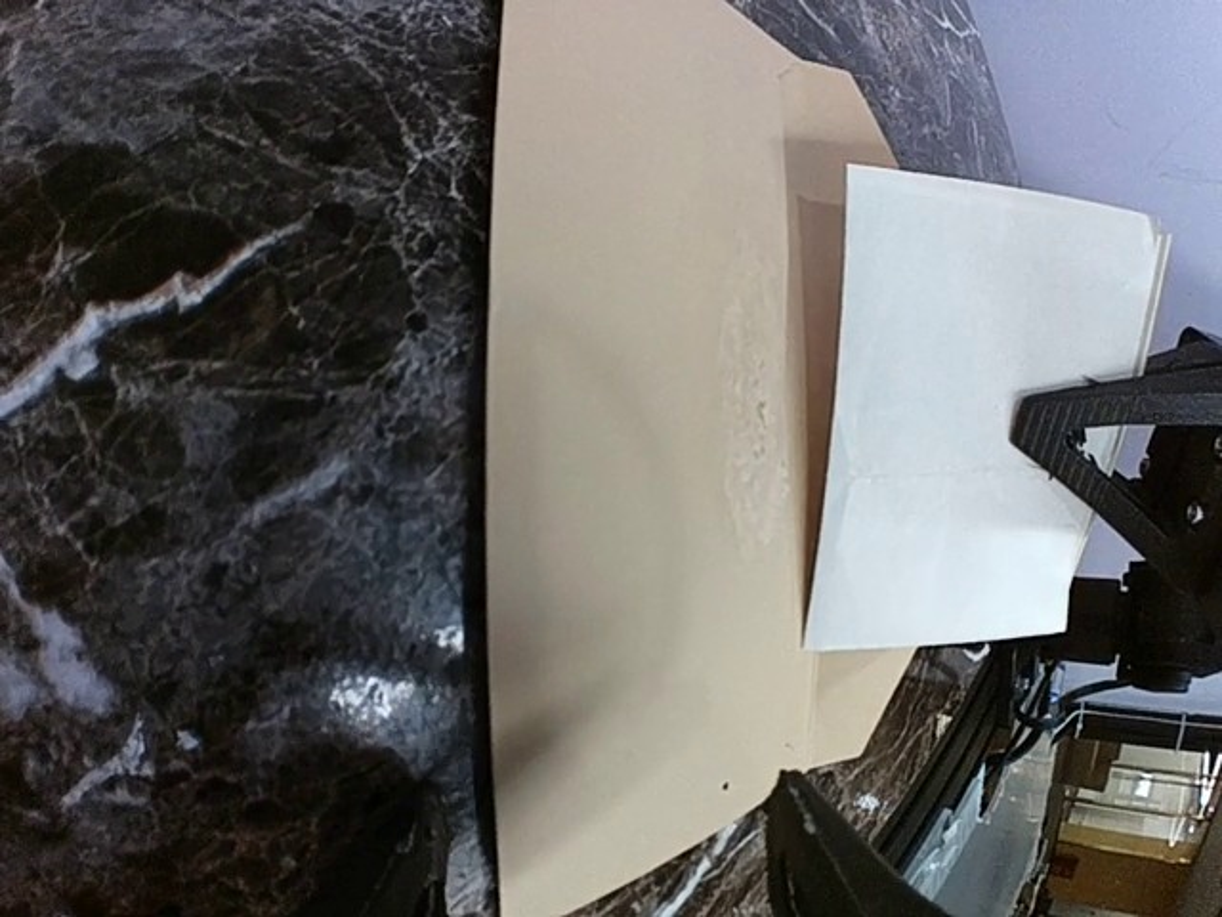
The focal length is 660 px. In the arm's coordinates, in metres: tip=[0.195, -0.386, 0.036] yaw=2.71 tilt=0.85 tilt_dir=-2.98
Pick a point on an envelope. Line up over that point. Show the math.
Envelope: pixel (673, 153)
Where the gripper would land: (523, 764)
Error right in the picture ≈ 0.039 m
Error up in the picture ≈ 0.123 m
Picture right, in the arm's axes = (cos(yaw), sin(yaw)) = (cos(2.71), sin(2.71)) = (-0.908, 0.418)
Picture up, in the arm's axes = (-sin(yaw), cos(yaw)) = (-0.418, -0.908)
Move = error right × picture right + error up × picture up = 0.039 × (-0.908, 0.418) + 0.123 × (-0.418, -0.908) = (-0.087, -0.095) m
New position = tip + move = (0.195, -0.386) + (-0.087, -0.095) = (0.108, -0.481) m
Distance to move = √((-0.087)² + (-0.095)²) = 0.129 m
Lined up already (within 0.02 m)? 0.129 ≥ 0.02, so no
